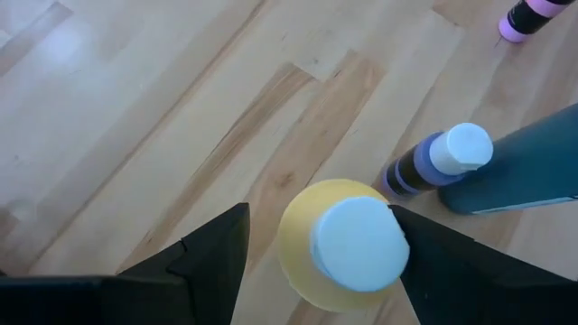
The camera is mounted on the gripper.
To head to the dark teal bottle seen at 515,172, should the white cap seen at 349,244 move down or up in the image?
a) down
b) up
b
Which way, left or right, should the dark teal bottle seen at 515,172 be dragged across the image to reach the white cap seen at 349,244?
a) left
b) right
a
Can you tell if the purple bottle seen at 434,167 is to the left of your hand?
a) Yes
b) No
b
